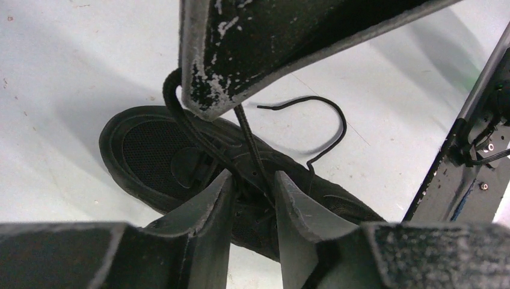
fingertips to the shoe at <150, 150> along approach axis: 3.6 centimetres.
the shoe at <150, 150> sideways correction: 7.6 centimetres to the left.
